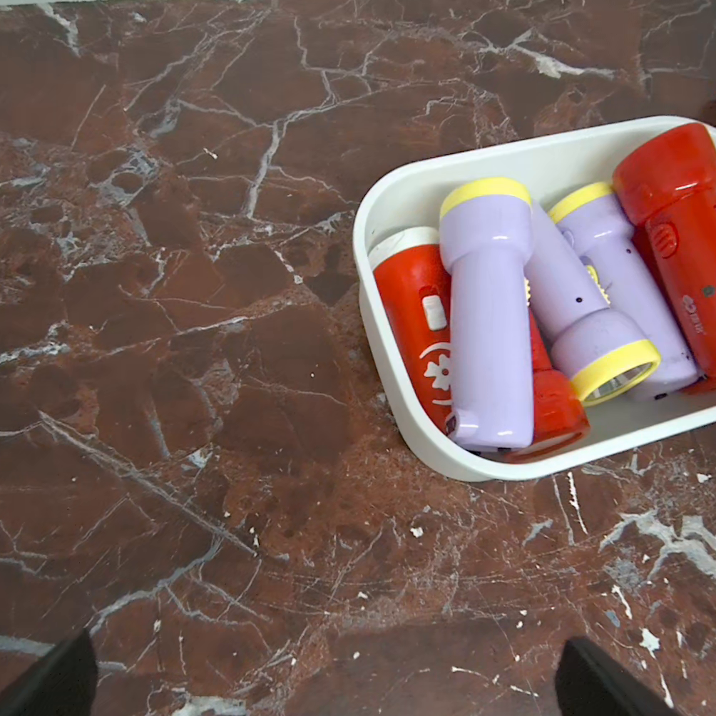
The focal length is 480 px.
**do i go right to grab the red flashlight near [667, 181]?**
Yep

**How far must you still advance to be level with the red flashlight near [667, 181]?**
212 mm

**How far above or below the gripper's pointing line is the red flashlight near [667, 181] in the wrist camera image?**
Up: 66 mm

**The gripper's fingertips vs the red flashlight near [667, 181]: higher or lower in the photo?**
Lower

